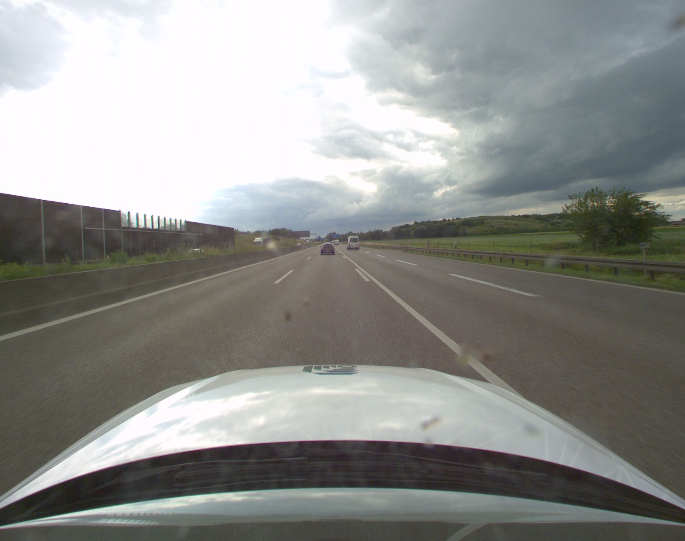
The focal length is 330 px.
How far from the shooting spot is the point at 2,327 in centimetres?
616

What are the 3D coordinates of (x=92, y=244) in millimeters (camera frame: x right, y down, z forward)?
(-28903, -2922, 36614)

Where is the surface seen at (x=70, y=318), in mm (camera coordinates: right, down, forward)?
(-5993, 1038, 7082)

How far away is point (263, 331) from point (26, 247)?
3529 centimetres

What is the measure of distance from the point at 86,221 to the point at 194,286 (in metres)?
33.4

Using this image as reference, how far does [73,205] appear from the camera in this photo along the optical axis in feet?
110

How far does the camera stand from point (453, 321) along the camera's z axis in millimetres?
6457

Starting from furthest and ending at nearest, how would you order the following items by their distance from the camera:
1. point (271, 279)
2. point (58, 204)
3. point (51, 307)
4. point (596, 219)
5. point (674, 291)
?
point (596, 219) > point (58, 204) > point (271, 279) > point (674, 291) > point (51, 307)

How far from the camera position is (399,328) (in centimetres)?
602

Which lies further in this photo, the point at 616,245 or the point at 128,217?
the point at 128,217

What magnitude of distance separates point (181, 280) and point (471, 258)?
19.5 metres

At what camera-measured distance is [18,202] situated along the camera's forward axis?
27.2 metres

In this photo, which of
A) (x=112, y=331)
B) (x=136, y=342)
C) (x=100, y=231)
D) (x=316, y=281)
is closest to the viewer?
(x=136, y=342)

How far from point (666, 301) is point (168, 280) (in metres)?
15.0

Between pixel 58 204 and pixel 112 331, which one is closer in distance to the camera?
pixel 112 331

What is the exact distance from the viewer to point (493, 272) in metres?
15.3

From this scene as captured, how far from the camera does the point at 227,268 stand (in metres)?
20.2

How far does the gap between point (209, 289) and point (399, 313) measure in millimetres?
7332

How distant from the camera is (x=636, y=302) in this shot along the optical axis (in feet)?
26.1

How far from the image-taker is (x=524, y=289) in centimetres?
1009

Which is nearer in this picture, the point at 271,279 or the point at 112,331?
the point at 112,331

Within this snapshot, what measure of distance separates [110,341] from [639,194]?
5516cm

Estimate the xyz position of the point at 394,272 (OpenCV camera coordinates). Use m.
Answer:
(2.54, 0.05, 16.66)
